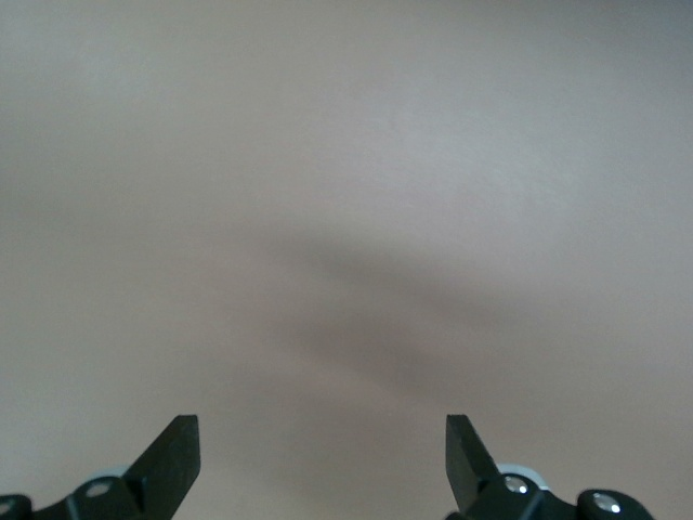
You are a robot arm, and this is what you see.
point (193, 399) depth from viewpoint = 51.3 centimeters
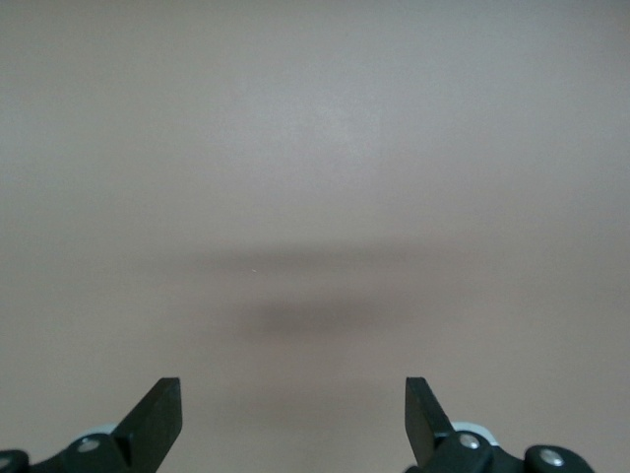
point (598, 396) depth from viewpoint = 56.2 centimeters
